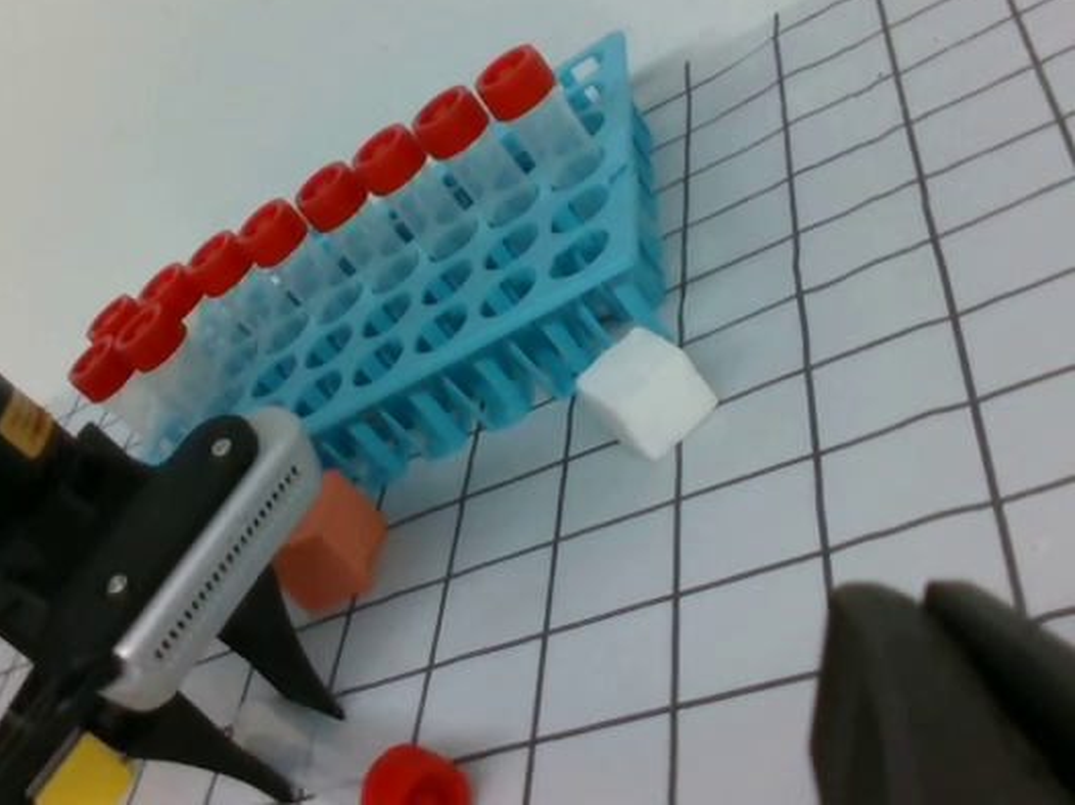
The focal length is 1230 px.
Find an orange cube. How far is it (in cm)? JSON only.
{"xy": [330, 540], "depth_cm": 44.3}
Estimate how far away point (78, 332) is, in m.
0.783
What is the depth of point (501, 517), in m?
0.437
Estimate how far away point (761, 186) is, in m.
0.478
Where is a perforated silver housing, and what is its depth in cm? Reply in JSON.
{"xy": [207, 571], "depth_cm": 31.4}
